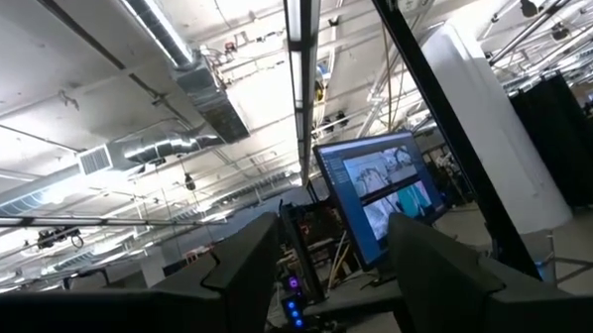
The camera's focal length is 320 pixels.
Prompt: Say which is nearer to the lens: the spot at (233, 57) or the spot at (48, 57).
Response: The spot at (48, 57)

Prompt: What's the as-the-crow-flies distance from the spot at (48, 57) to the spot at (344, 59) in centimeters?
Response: 302 cm

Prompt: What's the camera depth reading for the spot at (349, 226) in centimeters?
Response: 97 cm

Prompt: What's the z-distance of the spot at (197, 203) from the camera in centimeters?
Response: 540 cm

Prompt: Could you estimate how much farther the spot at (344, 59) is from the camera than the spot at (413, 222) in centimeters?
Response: 398 cm

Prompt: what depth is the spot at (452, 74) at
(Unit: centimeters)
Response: 389 cm

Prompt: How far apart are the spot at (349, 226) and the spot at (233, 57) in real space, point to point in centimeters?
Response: 265 cm

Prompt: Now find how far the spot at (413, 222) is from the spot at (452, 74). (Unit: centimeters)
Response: 439 cm

